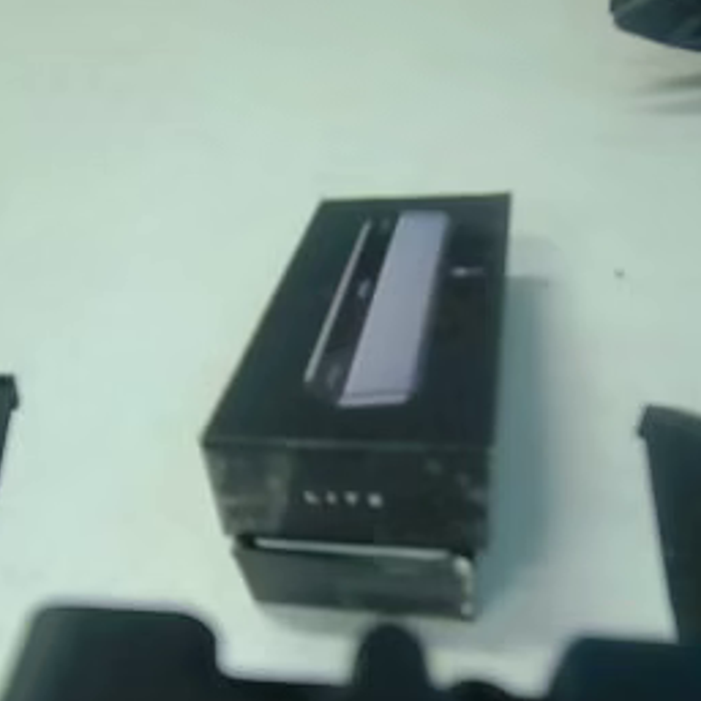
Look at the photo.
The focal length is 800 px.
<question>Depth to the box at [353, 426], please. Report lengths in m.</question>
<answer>0.150 m</answer>
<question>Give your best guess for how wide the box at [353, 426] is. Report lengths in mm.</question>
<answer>53 mm</answer>
